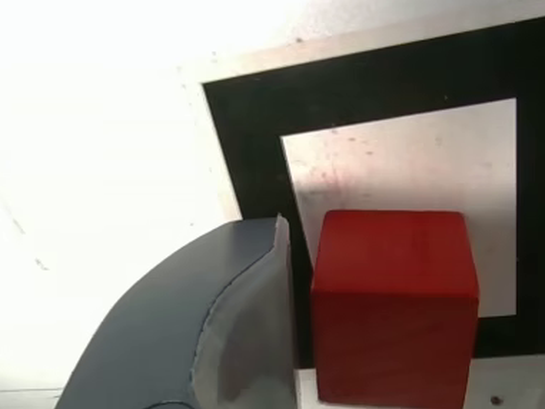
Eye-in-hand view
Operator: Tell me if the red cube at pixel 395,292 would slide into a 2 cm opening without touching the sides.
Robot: no
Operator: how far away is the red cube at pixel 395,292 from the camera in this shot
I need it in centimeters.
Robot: 13.3 cm
